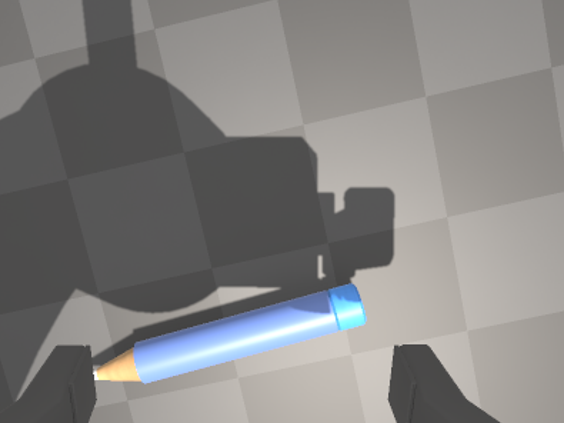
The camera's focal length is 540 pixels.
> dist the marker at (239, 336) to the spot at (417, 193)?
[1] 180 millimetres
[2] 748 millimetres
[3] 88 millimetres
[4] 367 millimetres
[3]
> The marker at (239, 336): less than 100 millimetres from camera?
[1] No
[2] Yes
[1]
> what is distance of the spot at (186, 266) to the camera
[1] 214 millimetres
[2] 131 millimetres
[1]
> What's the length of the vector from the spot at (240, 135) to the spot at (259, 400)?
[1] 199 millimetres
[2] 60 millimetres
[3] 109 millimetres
[3]
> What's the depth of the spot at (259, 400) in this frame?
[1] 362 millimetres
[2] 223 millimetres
[2]
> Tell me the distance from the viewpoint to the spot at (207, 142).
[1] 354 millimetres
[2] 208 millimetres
[2]
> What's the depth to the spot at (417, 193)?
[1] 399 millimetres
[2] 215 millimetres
[2]
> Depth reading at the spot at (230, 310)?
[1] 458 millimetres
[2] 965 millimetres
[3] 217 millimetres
[3]
